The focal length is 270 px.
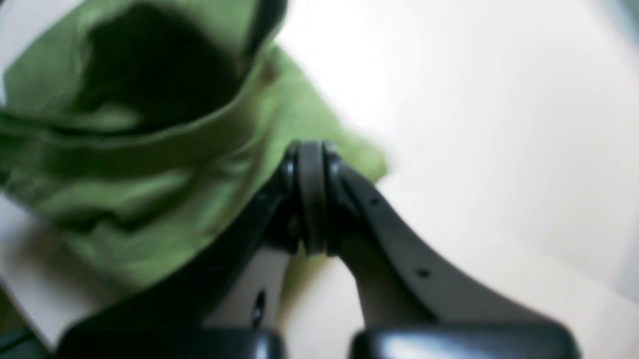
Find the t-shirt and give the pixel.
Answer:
(150, 124)

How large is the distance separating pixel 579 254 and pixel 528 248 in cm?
5.7

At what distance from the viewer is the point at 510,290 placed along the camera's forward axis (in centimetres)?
22.1

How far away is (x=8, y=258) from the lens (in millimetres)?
153

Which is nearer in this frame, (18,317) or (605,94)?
(18,317)

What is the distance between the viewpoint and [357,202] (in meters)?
0.082

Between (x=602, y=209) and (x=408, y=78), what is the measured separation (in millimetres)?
227

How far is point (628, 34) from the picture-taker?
298 mm

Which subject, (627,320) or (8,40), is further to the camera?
(627,320)

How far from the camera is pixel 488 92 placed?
24.3 cm

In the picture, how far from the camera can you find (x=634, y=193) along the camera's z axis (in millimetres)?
268

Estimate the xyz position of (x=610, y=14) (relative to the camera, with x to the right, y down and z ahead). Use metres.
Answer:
(0.325, -0.186, 0.298)

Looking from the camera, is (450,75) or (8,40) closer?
(8,40)

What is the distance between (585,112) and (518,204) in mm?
132

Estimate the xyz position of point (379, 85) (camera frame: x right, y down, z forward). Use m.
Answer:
(0.047, -0.076, 0.220)

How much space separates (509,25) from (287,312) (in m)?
0.321

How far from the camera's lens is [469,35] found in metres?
0.247

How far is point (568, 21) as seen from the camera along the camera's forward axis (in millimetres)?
278
